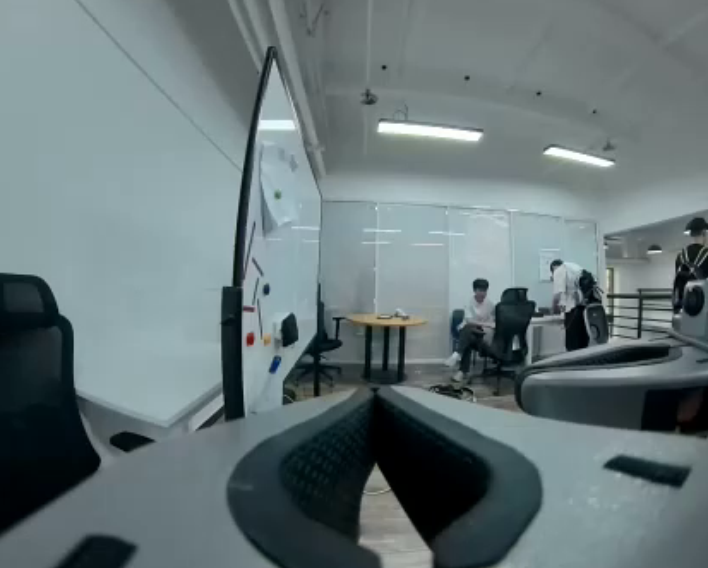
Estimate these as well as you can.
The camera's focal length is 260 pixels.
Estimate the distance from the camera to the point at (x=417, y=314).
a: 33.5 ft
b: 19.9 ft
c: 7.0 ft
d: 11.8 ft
d
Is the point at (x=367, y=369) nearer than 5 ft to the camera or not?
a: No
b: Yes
a
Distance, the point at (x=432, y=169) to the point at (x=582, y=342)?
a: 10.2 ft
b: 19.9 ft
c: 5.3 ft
a
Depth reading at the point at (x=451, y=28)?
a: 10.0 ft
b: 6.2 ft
b
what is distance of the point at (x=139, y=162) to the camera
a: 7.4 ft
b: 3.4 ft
b
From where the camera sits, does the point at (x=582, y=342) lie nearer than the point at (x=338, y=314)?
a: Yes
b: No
a
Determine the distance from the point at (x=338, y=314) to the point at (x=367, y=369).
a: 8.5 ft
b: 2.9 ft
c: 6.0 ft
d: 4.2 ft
b
